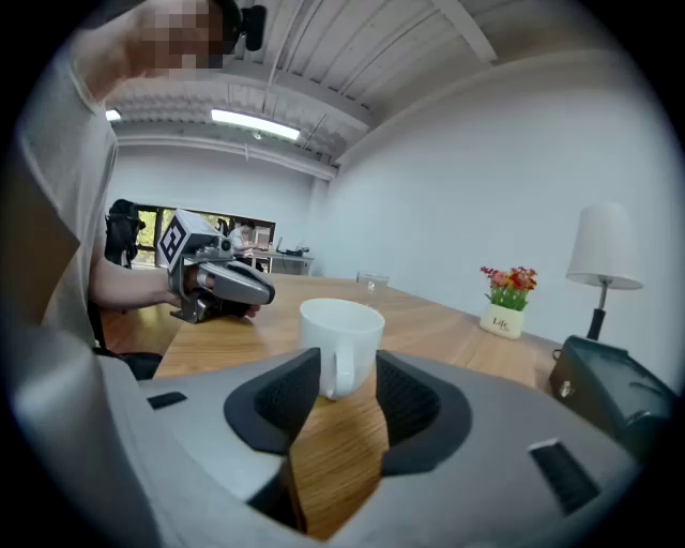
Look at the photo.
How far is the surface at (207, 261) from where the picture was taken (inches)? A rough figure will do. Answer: 7 in
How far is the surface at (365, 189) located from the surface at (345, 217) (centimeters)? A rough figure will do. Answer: 54 cm
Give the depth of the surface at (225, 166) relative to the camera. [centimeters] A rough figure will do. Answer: 251 cm
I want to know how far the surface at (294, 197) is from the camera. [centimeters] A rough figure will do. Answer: 330 cm
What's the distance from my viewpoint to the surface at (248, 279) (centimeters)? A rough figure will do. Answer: 19 cm
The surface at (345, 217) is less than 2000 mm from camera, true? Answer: nope
